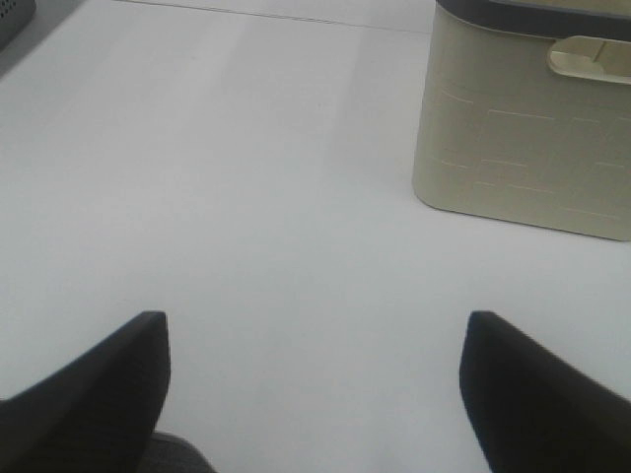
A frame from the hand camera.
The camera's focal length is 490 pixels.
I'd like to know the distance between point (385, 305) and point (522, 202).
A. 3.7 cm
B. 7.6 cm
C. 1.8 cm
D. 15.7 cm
D. 15.7 cm
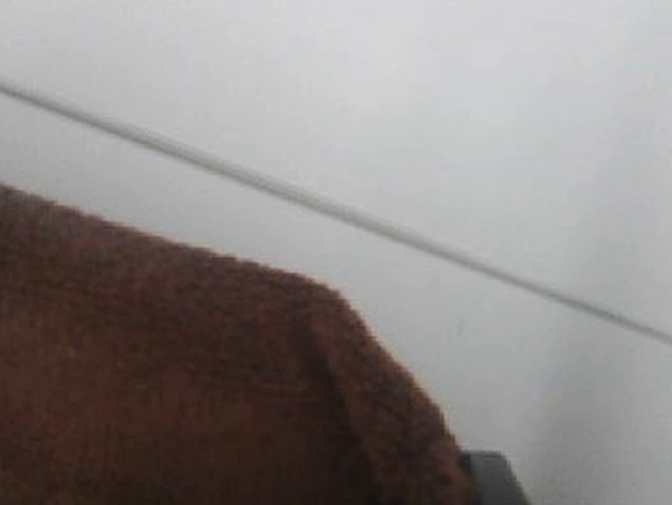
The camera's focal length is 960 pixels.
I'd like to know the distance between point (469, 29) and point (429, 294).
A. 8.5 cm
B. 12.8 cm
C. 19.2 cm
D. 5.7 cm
A. 8.5 cm
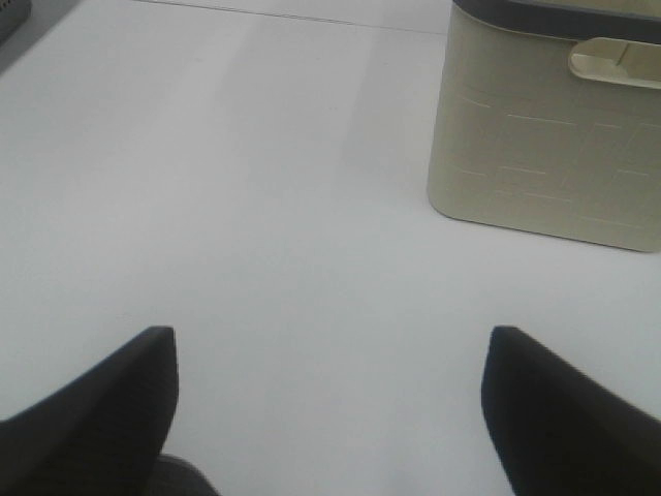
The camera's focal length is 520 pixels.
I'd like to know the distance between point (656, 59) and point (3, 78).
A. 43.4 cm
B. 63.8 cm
B. 63.8 cm
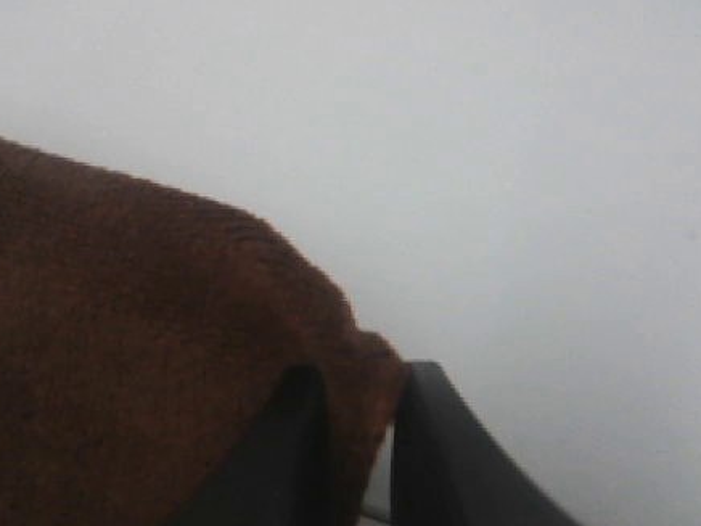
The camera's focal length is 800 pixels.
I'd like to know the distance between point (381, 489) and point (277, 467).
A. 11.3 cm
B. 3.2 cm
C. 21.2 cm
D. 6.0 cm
A. 11.3 cm
